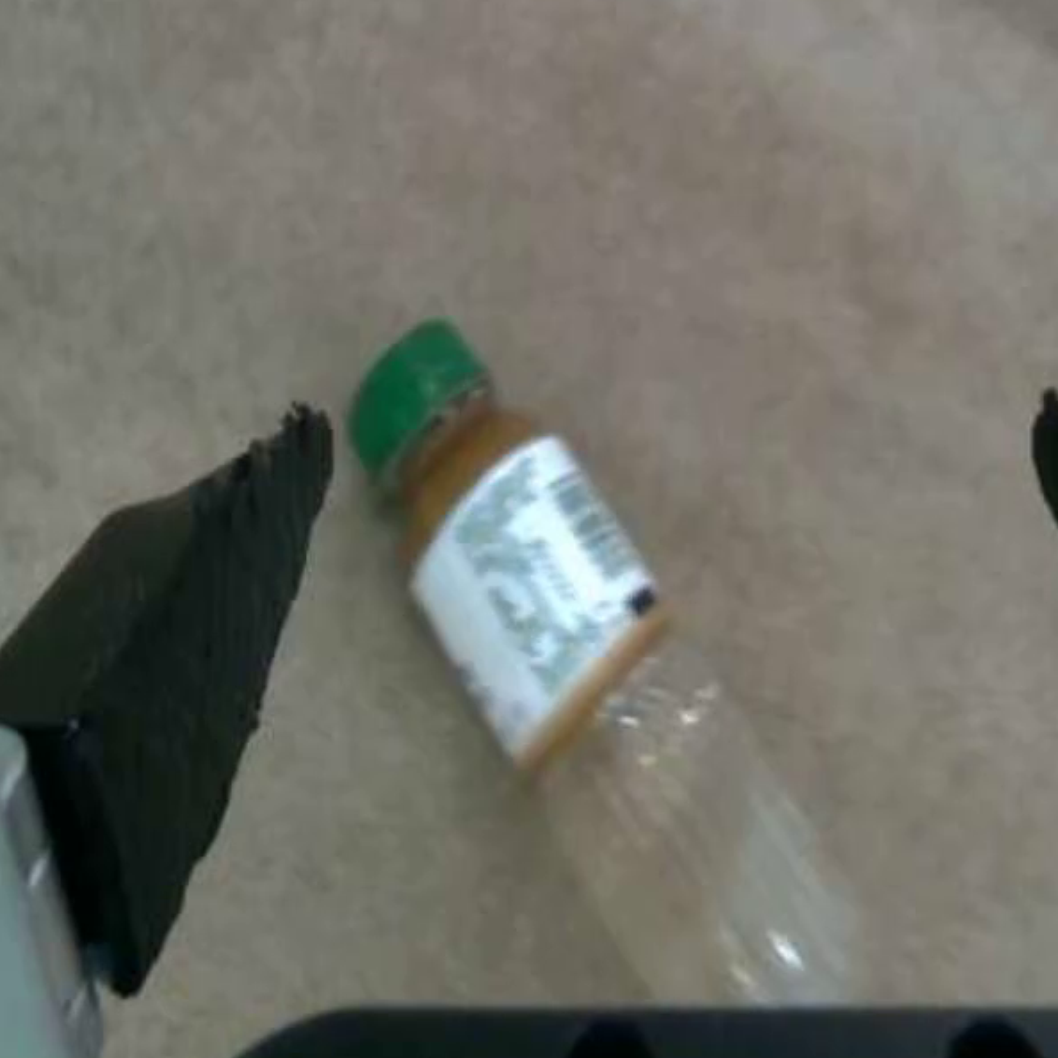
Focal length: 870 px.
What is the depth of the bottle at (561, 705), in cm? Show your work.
Physical size ≈ 5.0 cm
Edge pixels: (501, 742), (673, 639)
Size in the image = √((673 - 501)² + (742 - 639)²) = 200 px
Distance = focal length × physical size / size in the image = 870 × 5.0 / 200 = 21.8 cm
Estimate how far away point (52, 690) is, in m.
0.07
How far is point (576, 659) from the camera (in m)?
0.22
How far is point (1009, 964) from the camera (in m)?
0.26
